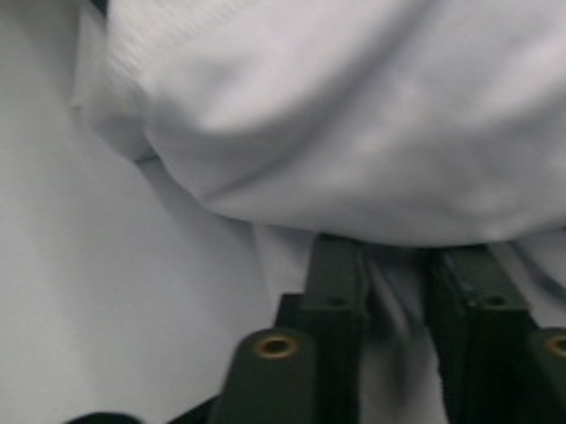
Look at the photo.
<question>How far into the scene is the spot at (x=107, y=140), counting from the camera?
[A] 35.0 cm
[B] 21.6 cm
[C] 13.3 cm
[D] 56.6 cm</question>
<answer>C</answer>
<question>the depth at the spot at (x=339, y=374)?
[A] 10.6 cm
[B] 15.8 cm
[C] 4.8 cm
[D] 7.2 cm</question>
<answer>D</answer>
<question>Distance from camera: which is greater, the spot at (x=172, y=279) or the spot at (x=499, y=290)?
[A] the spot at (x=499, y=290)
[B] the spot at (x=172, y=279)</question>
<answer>B</answer>
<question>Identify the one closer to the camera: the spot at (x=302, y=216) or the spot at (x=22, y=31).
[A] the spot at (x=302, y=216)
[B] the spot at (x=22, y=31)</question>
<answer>A</answer>
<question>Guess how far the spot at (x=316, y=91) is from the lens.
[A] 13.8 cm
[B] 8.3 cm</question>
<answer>B</answer>
